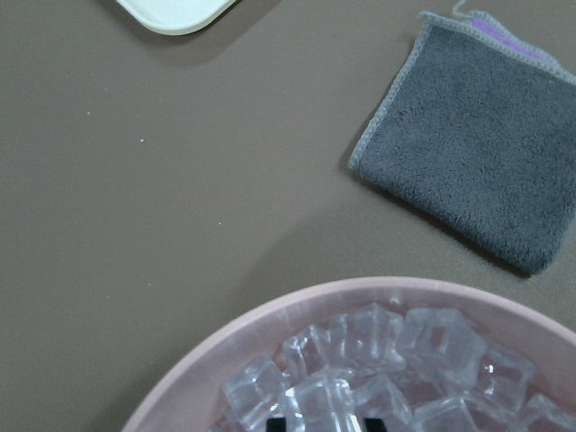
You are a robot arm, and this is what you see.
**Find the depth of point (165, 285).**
I'd say 9.5 inches.

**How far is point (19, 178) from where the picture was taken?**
I'd say 10.3 inches.

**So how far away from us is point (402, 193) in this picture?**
About 9.3 inches.

